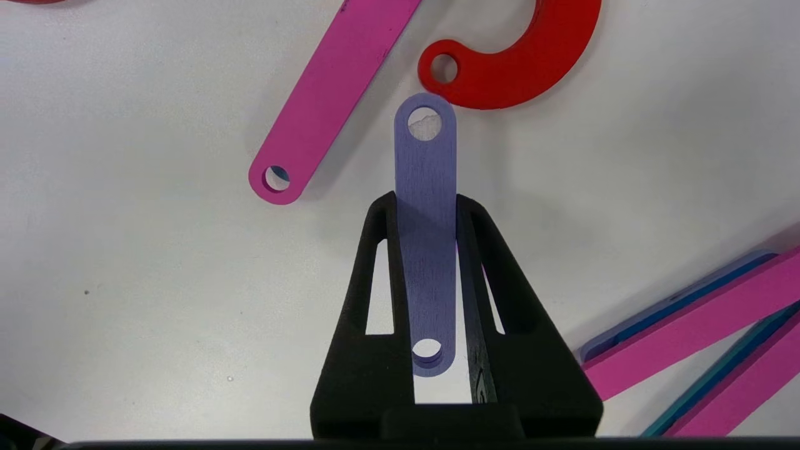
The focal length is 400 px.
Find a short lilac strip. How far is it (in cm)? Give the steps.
Position in the image: (425, 163)
Edge pixels: (425, 93), (425, 377)
Apparent size = 377 - 93 = 284 px
Actual size: about 9.0 cm
Distance from the camera = focal length * actual size / apparent size = 400 * 9.0 / 284 = 12.7 cm
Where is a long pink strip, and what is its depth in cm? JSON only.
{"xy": [330, 93], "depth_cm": 13.2}
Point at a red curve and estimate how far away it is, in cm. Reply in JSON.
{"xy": [519, 62], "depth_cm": 13.3}
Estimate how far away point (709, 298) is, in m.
0.160
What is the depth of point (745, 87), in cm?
14.4
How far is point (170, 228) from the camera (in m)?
0.159
